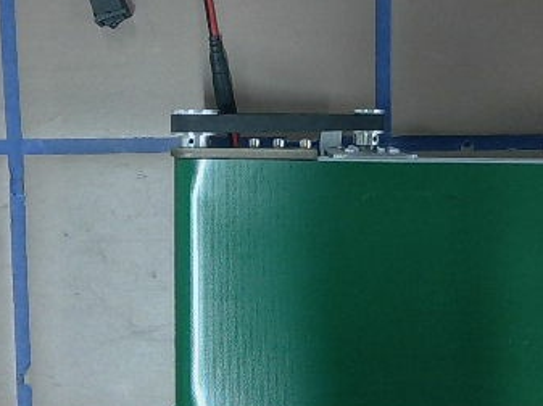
* **more distant: pixel x=234, y=205 or pixel x=100, y=250:** pixel x=100, y=250
* **distance pixel x=100, y=250 to pixel x=284, y=265:** 141 millimeters
* **pixel x=429, y=348 observed depth:** 424 millimeters
* **pixel x=24, y=271 camera range:** 496 millimeters
* **depth to pixel x=29, y=79:** 478 millimeters
* **lens-to-pixel x=284, y=265 distance:** 418 millimeters
* **pixel x=81, y=2 depth (from camera):** 471 millimeters
* **pixel x=24, y=271 to pixel x=81, y=2 straight line:** 180 millimeters
